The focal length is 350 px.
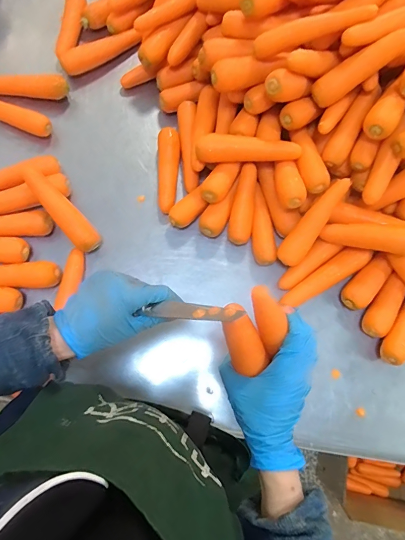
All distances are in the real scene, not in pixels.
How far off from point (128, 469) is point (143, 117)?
2.187ft

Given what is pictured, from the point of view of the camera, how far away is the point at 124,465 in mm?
237

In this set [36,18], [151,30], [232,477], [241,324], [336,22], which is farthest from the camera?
[36,18]

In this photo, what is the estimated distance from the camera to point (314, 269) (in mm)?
615

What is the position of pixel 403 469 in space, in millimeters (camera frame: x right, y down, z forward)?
(760, 752, 1336)

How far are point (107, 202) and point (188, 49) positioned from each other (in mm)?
345

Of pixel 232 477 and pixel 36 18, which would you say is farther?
pixel 36 18

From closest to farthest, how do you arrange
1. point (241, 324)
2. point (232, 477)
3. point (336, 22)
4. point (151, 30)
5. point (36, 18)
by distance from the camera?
point (241, 324) → point (232, 477) → point (336, 22) → point (151, 30) → point (36, 18)

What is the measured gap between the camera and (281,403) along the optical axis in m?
0.364

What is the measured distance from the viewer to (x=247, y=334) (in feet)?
1.147

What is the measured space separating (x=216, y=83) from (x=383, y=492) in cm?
148.5

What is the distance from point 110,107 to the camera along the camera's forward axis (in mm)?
734

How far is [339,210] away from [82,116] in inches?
21.37

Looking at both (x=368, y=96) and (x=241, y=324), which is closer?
(x=241, y=324)

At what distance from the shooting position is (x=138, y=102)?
73.2 cm

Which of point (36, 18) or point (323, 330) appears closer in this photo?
point (323, 330)

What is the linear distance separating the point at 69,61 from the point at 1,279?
0.465 m

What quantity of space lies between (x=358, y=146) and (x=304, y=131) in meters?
0.094

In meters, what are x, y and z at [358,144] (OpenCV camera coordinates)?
(0.259, -0.209, 0.589)

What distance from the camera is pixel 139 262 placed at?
641 millimetres

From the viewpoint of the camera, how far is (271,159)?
23.70 inches

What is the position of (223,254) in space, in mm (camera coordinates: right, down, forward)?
(38, -29, 646)

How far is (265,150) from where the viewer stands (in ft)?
1.951
